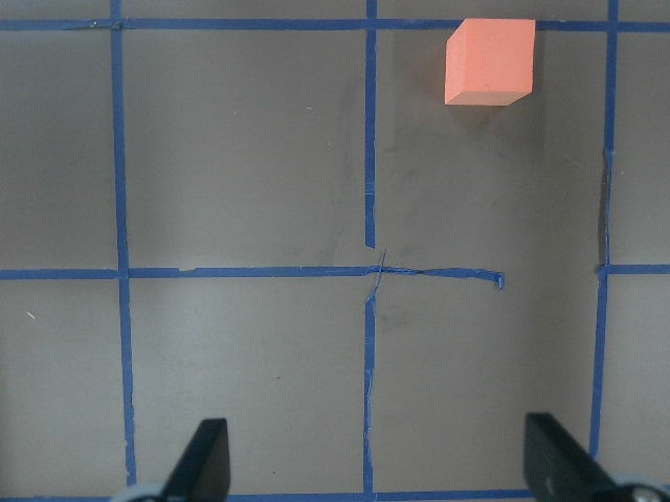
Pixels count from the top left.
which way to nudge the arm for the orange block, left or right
right
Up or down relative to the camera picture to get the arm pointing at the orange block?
up
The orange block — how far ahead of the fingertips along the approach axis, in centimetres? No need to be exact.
28 cm
